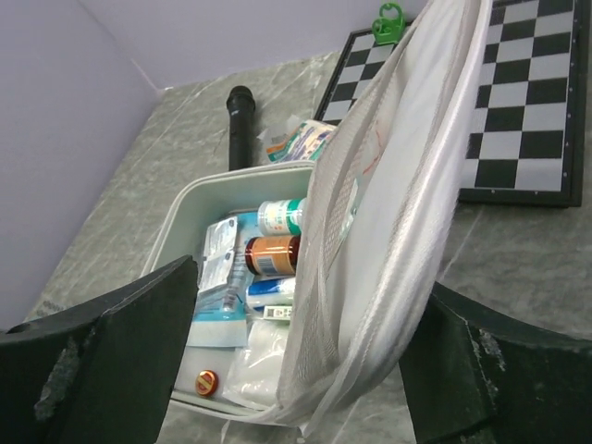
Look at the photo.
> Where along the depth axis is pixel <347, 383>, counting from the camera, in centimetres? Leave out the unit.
9.1
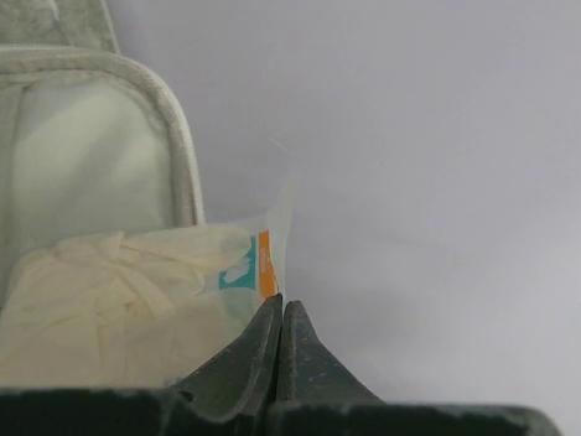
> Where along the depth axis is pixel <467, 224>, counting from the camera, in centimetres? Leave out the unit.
43.8
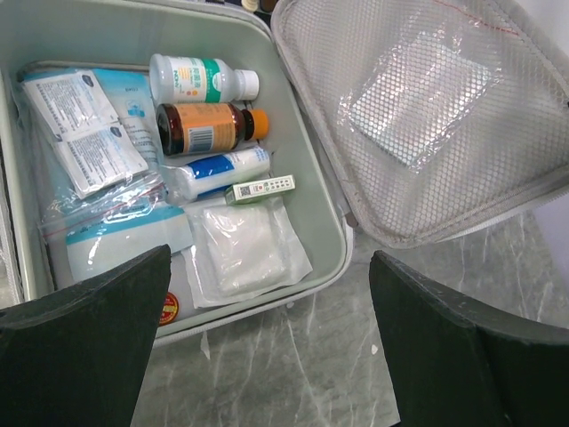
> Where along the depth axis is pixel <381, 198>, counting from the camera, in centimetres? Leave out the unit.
27.1
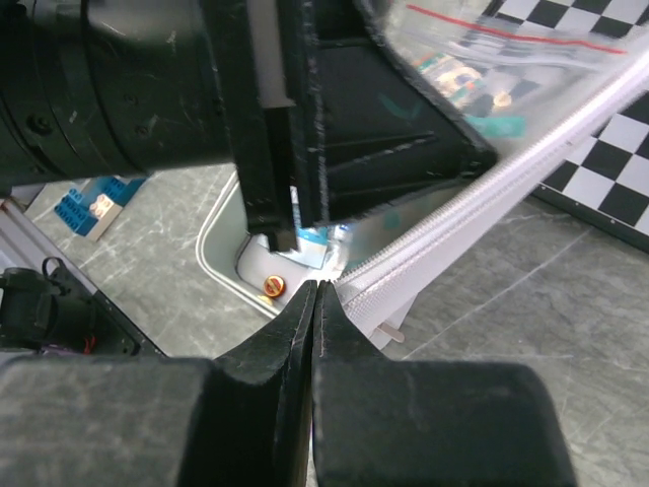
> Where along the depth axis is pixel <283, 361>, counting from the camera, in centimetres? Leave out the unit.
7.6
